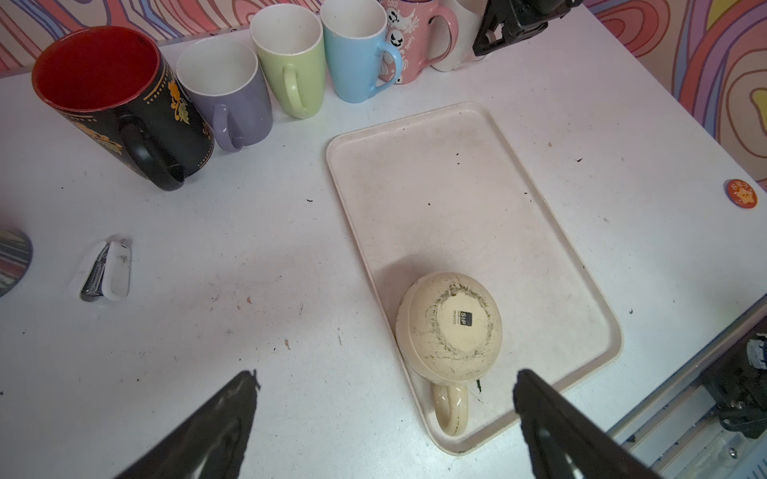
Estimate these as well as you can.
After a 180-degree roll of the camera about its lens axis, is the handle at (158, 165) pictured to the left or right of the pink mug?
right

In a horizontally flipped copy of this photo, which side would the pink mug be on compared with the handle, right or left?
left

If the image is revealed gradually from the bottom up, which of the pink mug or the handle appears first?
the handle

